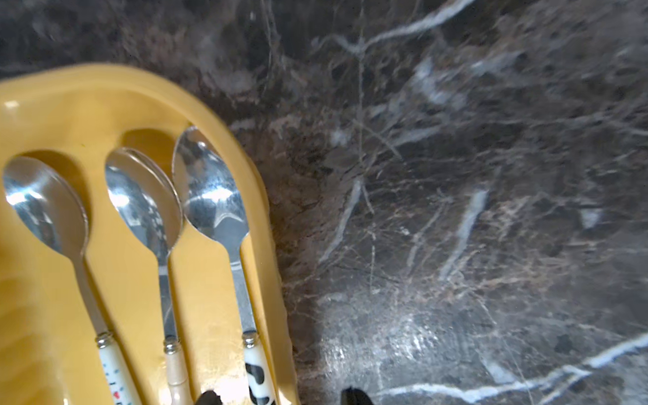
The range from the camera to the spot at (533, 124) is 6.1in.
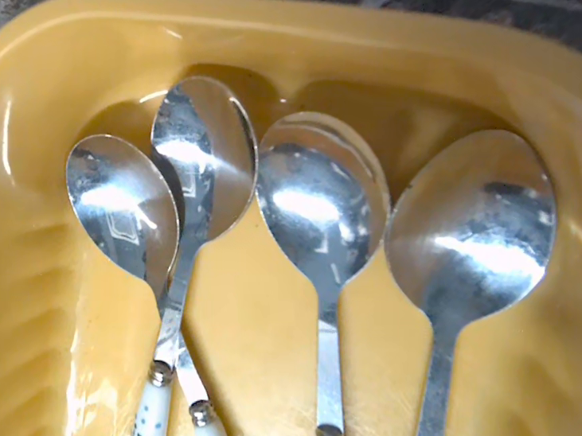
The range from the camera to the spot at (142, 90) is 6.6in.
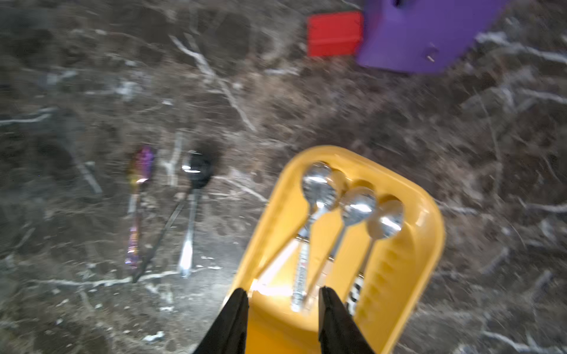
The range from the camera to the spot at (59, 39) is 11.3in.
